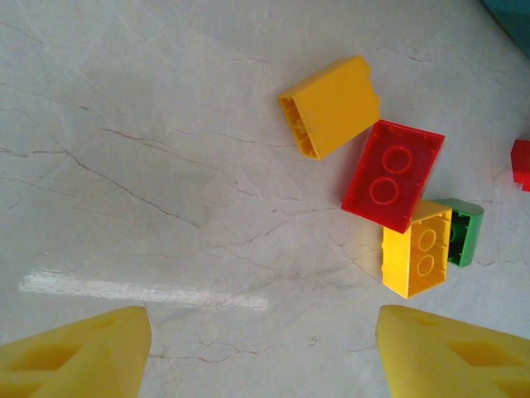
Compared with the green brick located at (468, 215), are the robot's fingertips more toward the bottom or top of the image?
bottom
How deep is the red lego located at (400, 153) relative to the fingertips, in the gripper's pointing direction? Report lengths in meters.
0.08 meters
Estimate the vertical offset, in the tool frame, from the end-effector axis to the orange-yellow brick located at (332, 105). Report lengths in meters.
up: 0.05 meters
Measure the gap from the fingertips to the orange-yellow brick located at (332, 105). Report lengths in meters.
0.09 meters
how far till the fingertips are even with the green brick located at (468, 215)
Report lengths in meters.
0.09 meters
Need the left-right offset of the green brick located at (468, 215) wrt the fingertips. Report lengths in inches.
right: 5 inches
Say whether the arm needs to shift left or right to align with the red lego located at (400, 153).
right
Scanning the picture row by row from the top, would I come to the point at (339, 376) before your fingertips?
no
